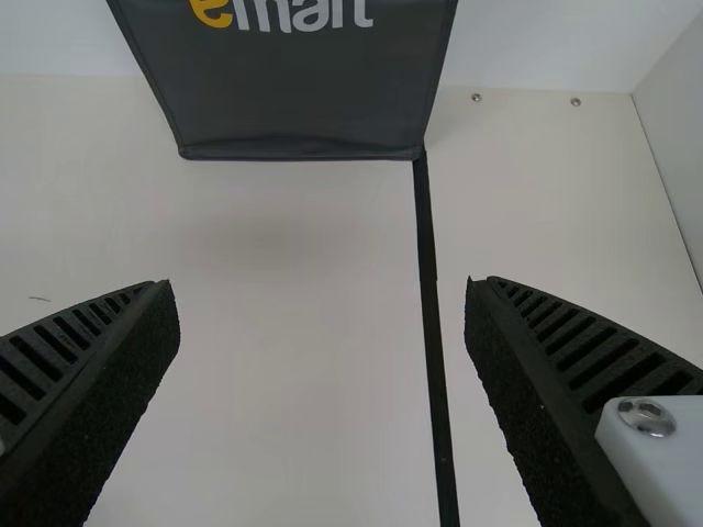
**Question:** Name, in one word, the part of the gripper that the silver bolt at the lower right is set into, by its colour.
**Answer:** White

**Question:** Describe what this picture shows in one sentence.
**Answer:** Two black, ridged gripper fingers reach over a plain white surface, with a dark grey bag-like item marked "emart" at the top and a black strip running down from near its corner.

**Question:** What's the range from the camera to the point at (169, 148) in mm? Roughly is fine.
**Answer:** around 531 mm

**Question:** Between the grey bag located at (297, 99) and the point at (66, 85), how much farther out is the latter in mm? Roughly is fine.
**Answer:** around 128 mm

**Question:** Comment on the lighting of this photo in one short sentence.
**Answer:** The lighting is soft and fairly even, with faint shadows on the white surface.

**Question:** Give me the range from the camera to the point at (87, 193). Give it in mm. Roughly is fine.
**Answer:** around 499 mm

